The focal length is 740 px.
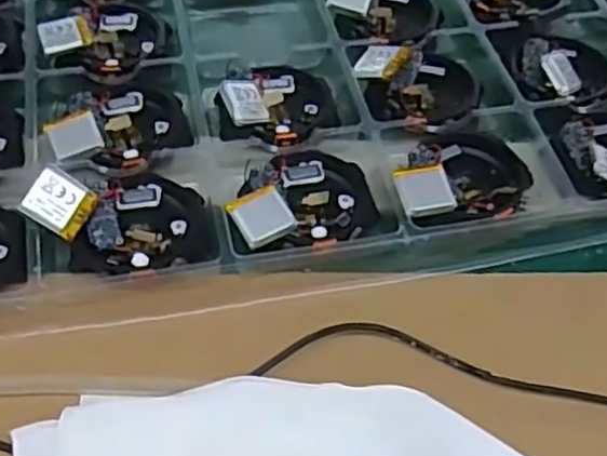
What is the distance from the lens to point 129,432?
0.242 m

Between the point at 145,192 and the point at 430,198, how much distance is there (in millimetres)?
117

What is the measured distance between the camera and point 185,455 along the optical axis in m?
0.240

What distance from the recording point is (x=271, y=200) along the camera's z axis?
29.4 centimetres

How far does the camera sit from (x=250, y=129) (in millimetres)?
328

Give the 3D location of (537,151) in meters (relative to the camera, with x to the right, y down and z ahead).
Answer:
(0.103, -0.033, 0.329)

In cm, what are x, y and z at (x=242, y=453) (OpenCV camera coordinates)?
(-2.1, 7.6, 24.2)

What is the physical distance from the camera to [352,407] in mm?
252

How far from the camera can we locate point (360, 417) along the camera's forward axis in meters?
0.250

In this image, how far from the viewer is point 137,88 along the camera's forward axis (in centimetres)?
34.1

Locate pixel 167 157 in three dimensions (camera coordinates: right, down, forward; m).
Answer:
(-0.059, -0.030, 0.320)

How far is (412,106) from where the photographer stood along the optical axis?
34.8 cm

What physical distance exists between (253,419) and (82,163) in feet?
0.434

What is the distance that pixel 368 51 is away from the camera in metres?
0.357
